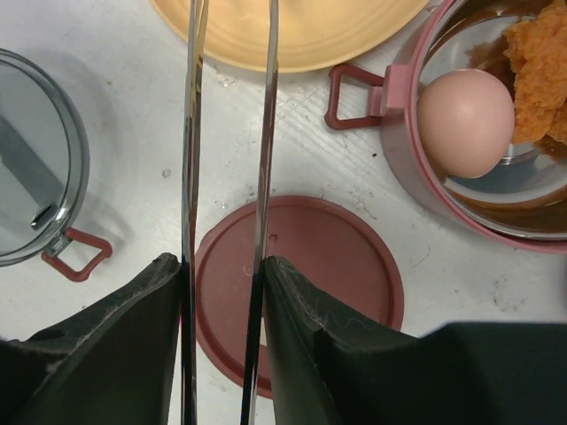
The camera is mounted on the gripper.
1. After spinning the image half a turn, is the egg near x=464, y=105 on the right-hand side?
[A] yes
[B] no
B
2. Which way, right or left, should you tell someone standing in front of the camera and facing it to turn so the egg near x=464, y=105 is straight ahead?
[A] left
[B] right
A
